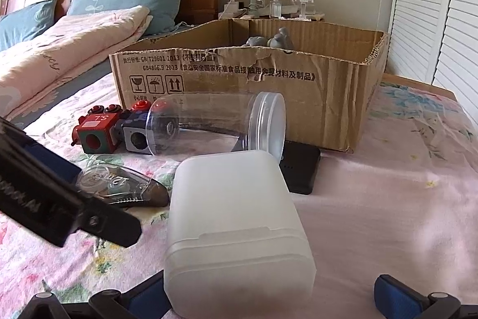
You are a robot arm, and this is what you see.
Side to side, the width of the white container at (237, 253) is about 5.1 cm.
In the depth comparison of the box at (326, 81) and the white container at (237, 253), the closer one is the white container.
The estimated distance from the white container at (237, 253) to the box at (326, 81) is 15.0 cm.
